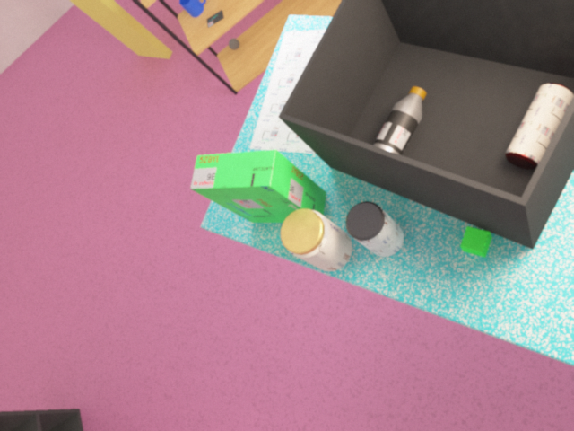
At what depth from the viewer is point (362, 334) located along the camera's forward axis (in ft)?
5.787

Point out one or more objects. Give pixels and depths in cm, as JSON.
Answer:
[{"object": "jar", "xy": [316, 240], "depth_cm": 79.7}, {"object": "bottle", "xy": [402, 122], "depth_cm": 88.1}, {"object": "box", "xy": [256, 185], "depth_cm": 79.7}, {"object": "block", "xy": [476, 241], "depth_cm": 77.8}]

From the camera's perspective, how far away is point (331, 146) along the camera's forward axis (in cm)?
81.1

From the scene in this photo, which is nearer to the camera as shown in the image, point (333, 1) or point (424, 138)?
point (424, 138)

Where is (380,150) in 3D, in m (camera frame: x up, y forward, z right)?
(0.092, 0.698, 0.133)

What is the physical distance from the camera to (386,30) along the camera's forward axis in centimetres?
93.8

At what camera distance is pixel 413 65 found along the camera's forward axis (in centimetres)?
96.7

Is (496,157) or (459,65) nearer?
(496,157)

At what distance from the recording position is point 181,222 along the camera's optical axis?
7.652 feet

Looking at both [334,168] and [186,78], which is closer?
[334,168]

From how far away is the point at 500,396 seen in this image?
1.506 metres

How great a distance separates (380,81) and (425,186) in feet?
1.110

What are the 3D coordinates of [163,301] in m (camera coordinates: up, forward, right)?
(-0.391, 2.239, -0.562)

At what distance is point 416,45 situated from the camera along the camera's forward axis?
97.4 cm

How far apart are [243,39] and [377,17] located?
1.724 metres

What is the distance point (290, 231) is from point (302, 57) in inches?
18.87

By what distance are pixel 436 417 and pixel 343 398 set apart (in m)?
0.321

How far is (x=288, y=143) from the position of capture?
1.056 metres
